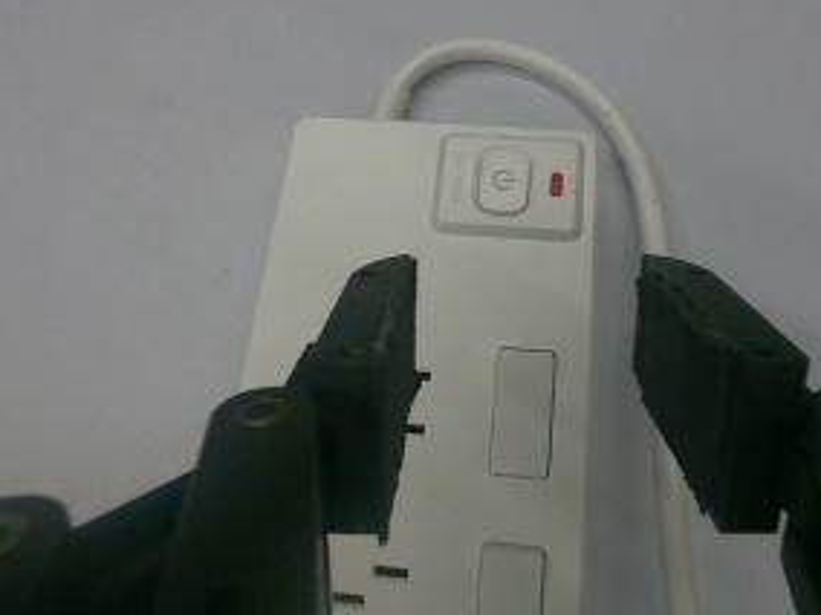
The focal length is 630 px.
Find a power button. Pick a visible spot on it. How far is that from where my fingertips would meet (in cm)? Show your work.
Where the fingertips would meet: pixel (520, 304), depth ≈ 11.2 cm
Power button: pixel (504, 183), depth ≈ 16.3 cm
Forward = object depth − fingertip depth = 16.3 − 11.2 = 5.1 cm
Right of the fingertips ≈ 0.0 cm
Down from the fingertips ≈ -2.8 cm
Total distance = √(forward² + right² + down²) = √(5.1² + 0.0² + (-2.8)²) = 5.8 cm
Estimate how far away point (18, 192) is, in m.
0.203
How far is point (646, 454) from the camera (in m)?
0.165
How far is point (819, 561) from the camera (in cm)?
6.5
